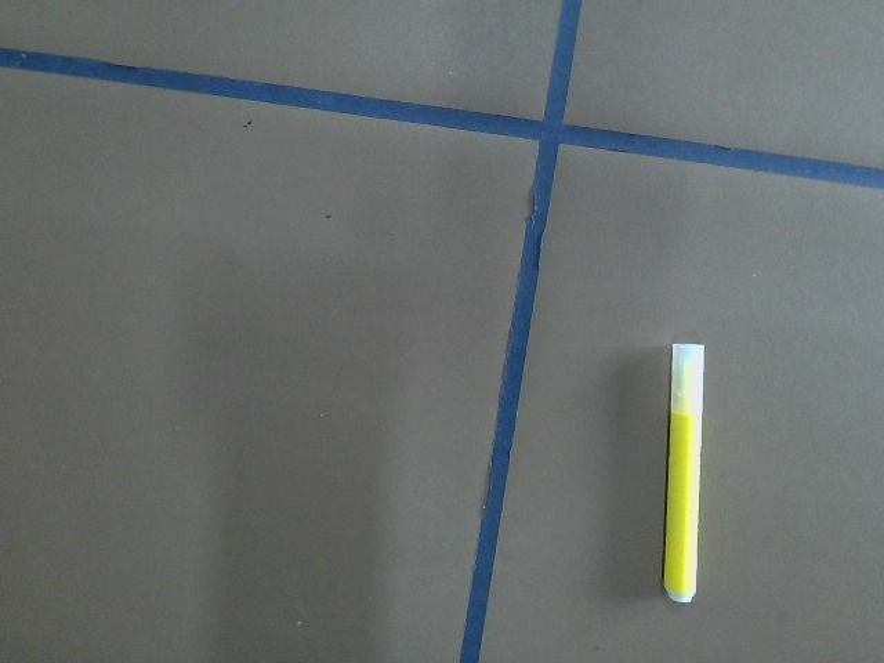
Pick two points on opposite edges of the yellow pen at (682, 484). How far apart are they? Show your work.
True size ≈ 13.5 cm
Edge pixels: (678, 602), (688, 344)
Size in the image = √((688 − 678)² + (602 − 344)²) = 258 px
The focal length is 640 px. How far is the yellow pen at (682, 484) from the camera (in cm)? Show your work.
Depth = focal length × true size / size in the image = 640 × 13.5 / 258 = 33.5 cm
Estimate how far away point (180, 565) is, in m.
0.347
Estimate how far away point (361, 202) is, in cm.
33.9
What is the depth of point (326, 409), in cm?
34.3
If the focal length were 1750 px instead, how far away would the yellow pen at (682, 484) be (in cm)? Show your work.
Depth = focal length × true size / size in the image = 1750 × 13.5 / 258 = 91.6 cm
